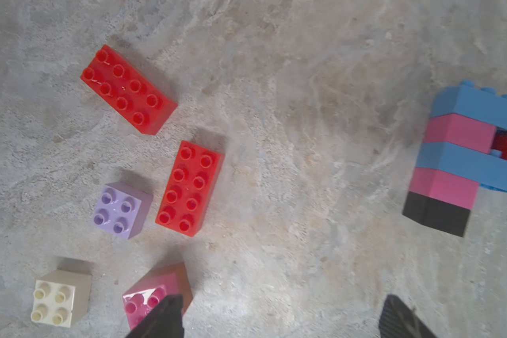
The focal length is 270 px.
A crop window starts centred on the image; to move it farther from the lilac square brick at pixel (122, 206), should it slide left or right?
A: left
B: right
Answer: B
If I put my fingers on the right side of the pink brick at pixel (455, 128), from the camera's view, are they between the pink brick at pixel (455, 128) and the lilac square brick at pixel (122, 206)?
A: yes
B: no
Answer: B
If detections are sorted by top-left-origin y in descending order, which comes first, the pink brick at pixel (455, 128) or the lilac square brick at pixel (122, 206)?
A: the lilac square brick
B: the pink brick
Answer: A
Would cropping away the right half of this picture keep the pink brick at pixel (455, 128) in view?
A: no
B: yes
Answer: A
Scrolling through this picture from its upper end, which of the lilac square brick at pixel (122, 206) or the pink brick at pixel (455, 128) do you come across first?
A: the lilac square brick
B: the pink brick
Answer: B
